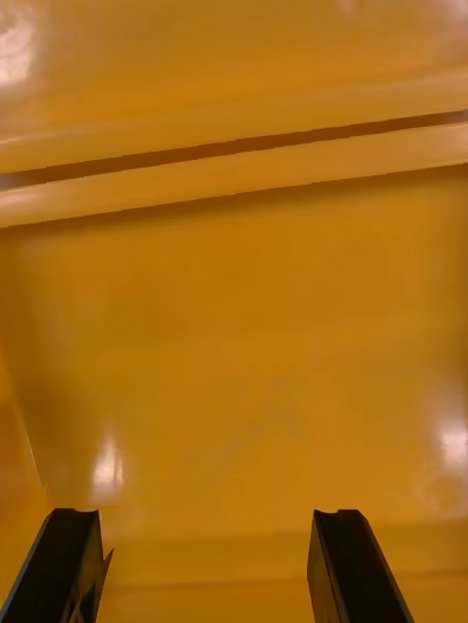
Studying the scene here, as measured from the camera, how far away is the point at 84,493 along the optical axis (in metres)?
0.306

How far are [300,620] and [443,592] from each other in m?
0.093

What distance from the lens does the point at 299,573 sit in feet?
1.066

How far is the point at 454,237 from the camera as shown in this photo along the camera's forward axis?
0.250 meters

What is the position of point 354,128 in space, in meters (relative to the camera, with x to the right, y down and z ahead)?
(0.045, -0.069, 0.175)

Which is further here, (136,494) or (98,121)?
(136,494)

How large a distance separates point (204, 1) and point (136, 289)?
5.78 inches

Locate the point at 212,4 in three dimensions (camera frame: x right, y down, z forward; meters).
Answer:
(-0.010, -0.144, 0.213)

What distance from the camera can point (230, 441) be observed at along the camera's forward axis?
29.2 cm

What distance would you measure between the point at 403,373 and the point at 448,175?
111 mm

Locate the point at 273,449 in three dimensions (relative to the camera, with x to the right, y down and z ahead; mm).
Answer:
(24, 85, 294)

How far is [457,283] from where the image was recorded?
258 millimetres

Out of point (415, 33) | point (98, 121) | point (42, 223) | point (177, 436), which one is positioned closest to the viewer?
point (98, 121)

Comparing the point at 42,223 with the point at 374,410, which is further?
the point at 374,410

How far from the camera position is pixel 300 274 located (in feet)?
0.843

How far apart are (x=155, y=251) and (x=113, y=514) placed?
7.18 inches

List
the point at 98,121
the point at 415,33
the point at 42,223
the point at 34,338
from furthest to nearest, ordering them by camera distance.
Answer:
the point at 34,338
the point at 42,223
the point at 415,33
the point at 98,121

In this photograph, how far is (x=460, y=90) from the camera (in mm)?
170

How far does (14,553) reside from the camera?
275mm

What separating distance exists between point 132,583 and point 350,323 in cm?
23.9

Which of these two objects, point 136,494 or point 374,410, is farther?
point 136,494

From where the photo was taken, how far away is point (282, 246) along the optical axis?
252 millimetres

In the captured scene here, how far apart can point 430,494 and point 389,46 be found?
0.853ft
